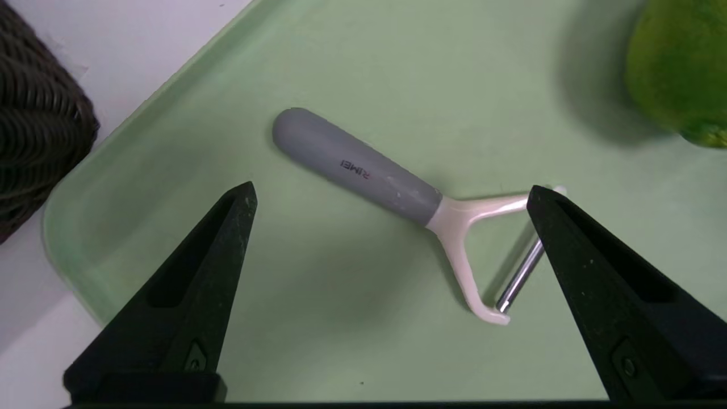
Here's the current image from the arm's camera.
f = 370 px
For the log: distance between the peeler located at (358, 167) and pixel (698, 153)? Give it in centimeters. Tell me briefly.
Pixel (698, 153) lies at a distance from the peeler located at (358, 167) of about 15.7 cm.
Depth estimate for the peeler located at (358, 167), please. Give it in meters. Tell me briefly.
The peeler located at (358, 167) is at a depth of 0.161 m.
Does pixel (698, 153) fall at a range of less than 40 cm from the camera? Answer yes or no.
yes
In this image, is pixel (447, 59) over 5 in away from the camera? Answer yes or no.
yes
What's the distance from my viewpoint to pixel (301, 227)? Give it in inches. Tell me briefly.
Pixel (301, 227) appears at a camera distance of 7.4 in.
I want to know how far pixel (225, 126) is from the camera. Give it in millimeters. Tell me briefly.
Measured from the camera, pixel (225, 126) is 189 mm away.
